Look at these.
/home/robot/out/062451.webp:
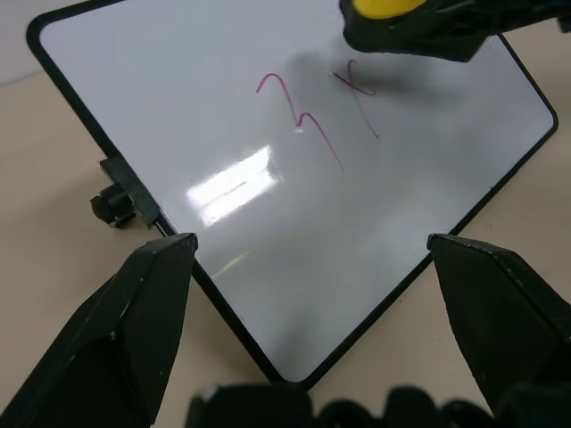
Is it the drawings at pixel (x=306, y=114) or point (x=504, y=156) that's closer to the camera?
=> drawings at pixel (x=306, y=114)
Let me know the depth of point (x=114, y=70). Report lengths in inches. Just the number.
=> 6.2
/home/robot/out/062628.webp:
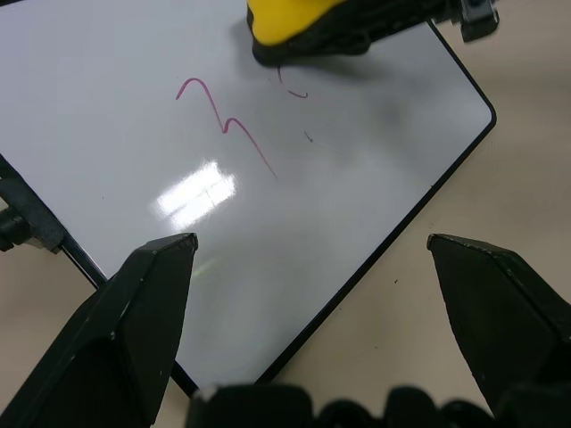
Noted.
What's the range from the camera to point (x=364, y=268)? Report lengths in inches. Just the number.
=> 7.3
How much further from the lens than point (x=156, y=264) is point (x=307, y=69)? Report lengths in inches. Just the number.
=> 5.2
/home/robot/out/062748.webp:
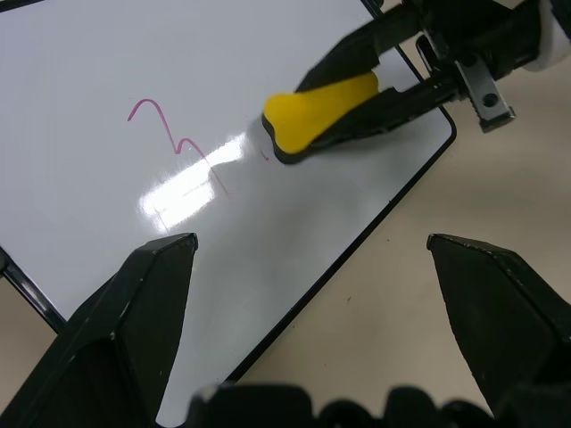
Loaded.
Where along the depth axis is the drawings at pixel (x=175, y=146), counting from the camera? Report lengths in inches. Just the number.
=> 6.9
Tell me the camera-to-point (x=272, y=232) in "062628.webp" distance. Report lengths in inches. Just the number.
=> 6.7
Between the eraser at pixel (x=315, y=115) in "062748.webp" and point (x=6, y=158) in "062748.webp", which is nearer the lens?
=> point (x=6, y=158) in "062748.webp"
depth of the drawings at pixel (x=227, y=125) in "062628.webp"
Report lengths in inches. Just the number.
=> 6.9
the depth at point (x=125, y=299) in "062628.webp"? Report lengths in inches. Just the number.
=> 2.5
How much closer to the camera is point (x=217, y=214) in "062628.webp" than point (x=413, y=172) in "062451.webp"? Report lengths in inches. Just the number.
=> 1.7
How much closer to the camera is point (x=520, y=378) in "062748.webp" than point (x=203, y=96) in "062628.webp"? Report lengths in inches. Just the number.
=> 4.3
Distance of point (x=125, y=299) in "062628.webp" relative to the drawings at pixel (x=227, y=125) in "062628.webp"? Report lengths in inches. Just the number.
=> 5.0
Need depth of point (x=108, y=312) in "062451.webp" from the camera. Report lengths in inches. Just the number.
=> 2.4
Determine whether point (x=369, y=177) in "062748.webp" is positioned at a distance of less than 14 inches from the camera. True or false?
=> true
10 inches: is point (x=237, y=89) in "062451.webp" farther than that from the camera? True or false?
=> false
